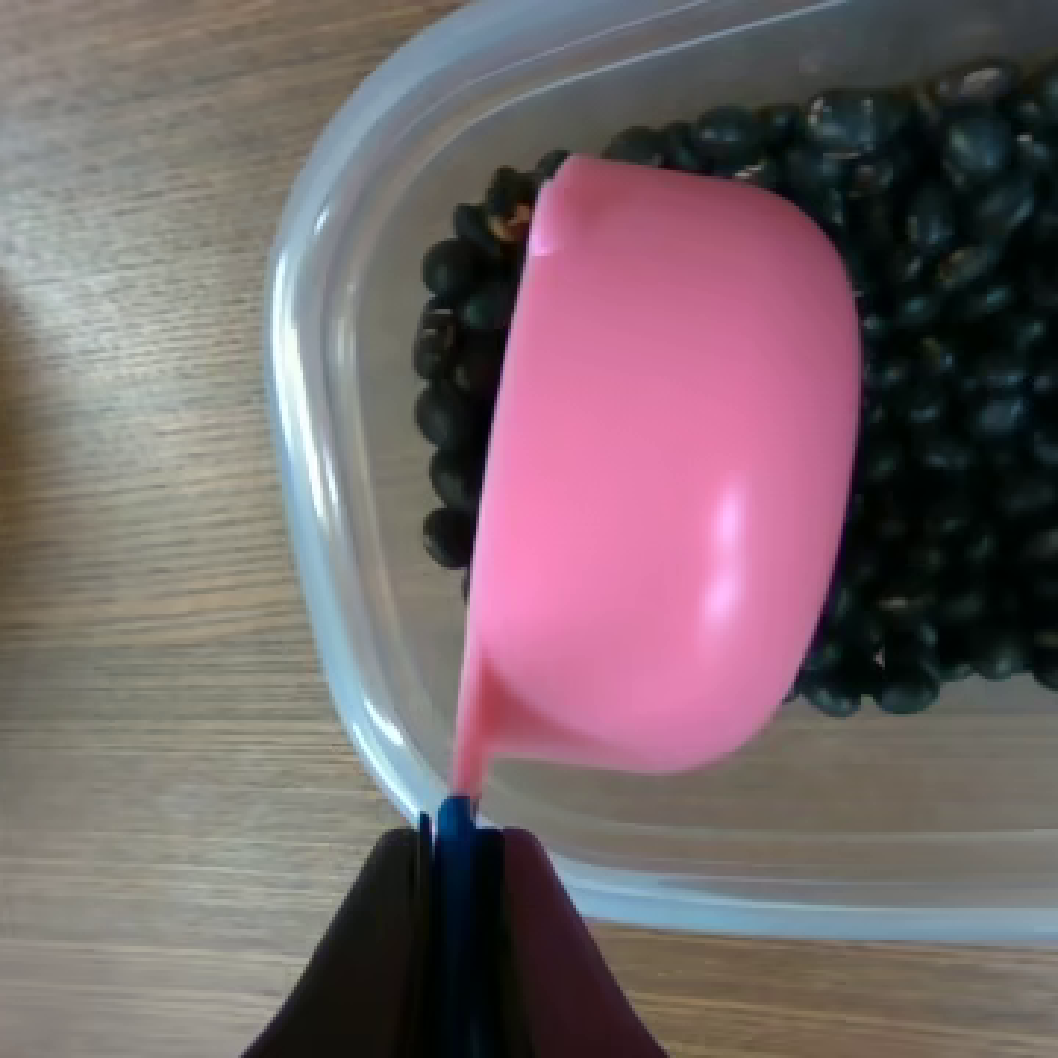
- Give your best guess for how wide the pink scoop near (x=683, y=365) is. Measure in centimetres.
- approx. 3.6 centimetres
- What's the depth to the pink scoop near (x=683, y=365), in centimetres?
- approx. 8.9 centimetres
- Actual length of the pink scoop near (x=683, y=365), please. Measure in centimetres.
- approx. 6.1 centimetres
